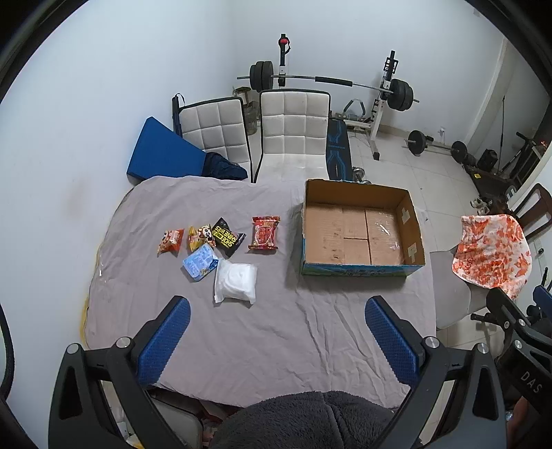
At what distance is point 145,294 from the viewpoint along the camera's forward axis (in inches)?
20.67

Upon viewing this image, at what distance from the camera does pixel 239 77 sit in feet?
5.09

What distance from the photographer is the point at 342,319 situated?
496 mm

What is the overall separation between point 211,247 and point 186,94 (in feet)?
3.35

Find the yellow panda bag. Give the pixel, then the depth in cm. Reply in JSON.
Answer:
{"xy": [200, 237], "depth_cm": 59.3}

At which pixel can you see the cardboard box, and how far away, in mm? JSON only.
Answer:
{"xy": [358, 197], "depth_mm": 624}

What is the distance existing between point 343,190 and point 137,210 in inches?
28.71

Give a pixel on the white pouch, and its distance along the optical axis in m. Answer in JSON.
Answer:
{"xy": [235, 282], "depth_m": 0.506}

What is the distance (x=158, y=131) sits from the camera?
0.79 m

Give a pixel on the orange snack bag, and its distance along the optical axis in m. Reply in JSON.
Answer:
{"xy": [170, 240], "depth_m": 0.580}

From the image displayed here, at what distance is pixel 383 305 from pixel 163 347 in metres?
0.11

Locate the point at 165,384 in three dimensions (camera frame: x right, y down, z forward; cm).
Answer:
(-29.8, 39.9, 39.6)

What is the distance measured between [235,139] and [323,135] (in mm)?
511

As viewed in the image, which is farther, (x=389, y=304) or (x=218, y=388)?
(x=389, y=304)

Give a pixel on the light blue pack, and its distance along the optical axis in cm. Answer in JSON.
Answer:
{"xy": [200, 262], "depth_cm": 55.5}

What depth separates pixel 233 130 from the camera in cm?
106.7

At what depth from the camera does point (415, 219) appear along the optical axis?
0.52 metres

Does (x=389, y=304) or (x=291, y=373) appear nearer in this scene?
(x=291, y=373)

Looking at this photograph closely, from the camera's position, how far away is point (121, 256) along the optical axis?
58.1 cm

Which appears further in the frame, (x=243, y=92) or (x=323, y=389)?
(x=243, y=92)

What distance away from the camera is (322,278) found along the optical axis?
554 millimetres

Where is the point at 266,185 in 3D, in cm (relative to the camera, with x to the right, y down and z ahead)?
(-3.8, -16.7, 72.1)

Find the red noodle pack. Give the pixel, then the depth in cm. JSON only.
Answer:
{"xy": [264, 232], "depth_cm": 60.7}
